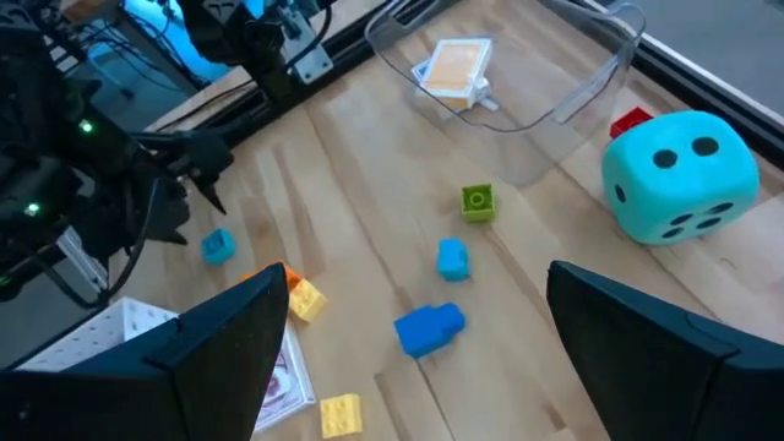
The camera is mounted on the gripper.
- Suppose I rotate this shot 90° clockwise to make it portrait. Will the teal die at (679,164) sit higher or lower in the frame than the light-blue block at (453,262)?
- lower
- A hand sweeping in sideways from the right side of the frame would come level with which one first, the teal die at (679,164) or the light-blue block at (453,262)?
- the teal die
